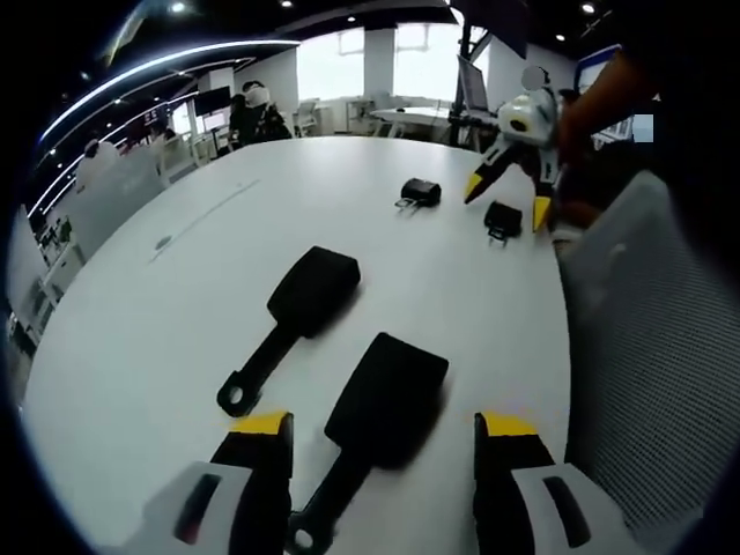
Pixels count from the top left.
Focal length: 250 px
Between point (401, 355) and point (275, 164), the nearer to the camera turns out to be point (401, 355).
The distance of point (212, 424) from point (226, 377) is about 40 mm.
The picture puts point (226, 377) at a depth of 154 mm.
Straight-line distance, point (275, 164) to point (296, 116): 3931 mm.
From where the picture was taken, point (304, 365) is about 165 mm away.
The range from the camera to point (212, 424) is 127 mm.
